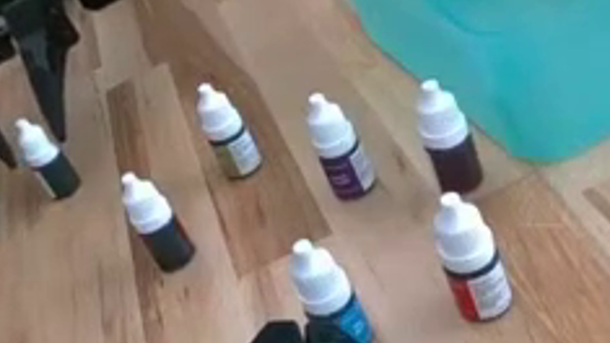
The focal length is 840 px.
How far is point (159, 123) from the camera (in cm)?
48.8
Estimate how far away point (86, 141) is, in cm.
50.8
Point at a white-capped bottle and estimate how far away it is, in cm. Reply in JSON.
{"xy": [465, 245], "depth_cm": 26.9}
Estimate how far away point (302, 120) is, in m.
0.425
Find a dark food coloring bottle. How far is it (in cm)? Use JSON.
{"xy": [154, 222], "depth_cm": 36.3}
